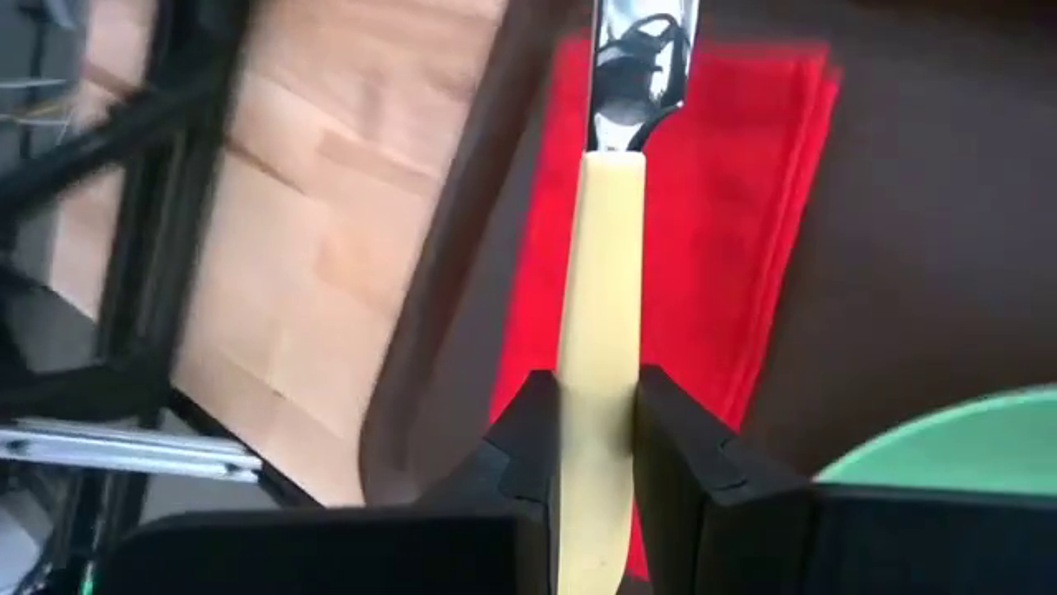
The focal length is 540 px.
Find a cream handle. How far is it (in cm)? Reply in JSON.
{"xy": [603, 281], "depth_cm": 9.6}
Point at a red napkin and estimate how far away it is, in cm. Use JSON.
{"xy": [735, 149], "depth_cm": 21.4}
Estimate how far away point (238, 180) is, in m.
0.363
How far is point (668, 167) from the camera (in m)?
0.231
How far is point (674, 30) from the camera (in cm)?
9.0
